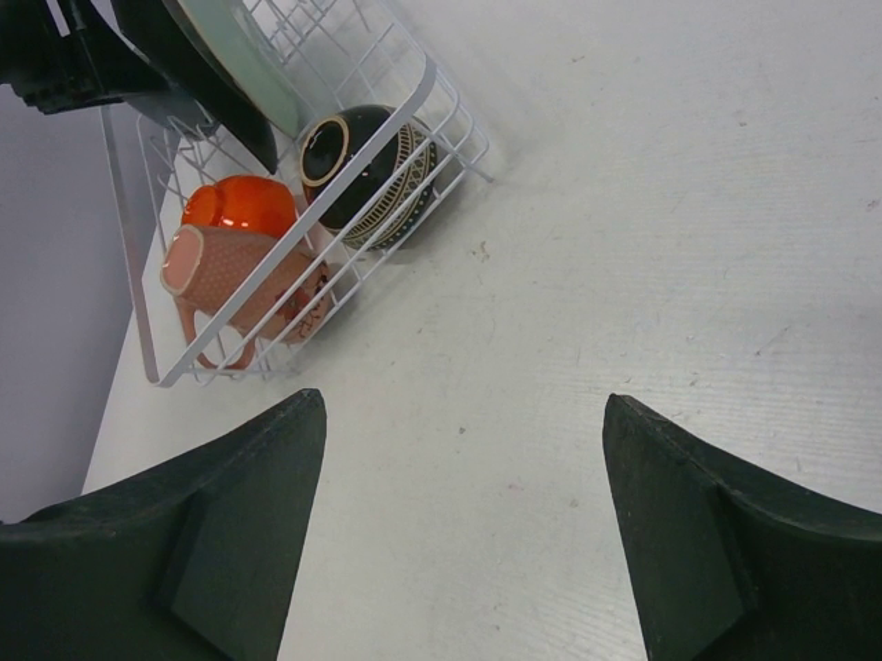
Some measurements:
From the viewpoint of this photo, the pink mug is 41 centimetres away.
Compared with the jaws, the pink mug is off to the left.
